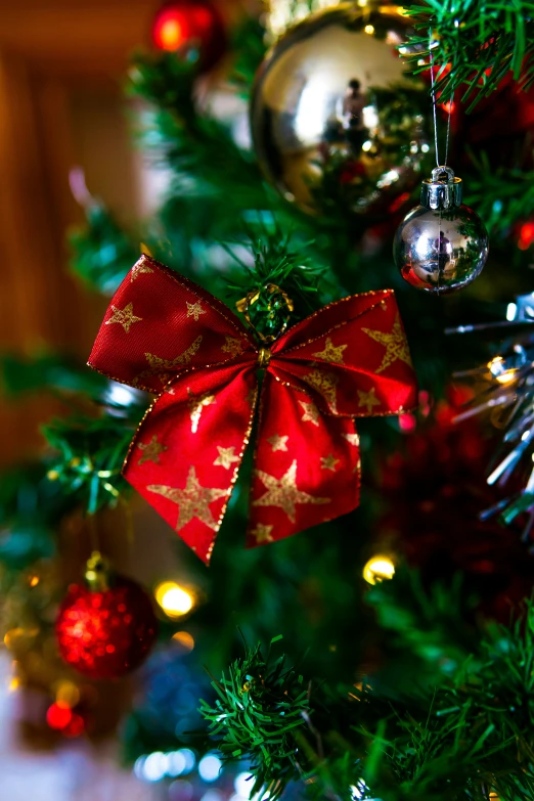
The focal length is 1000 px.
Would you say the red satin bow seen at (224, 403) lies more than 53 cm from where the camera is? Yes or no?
no
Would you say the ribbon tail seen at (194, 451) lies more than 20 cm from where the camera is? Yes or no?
yes
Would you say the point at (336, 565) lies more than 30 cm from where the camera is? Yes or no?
yes
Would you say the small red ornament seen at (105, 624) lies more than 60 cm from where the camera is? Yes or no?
no
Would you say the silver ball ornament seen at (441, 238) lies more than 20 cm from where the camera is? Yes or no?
yes
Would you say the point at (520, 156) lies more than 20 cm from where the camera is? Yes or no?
yes
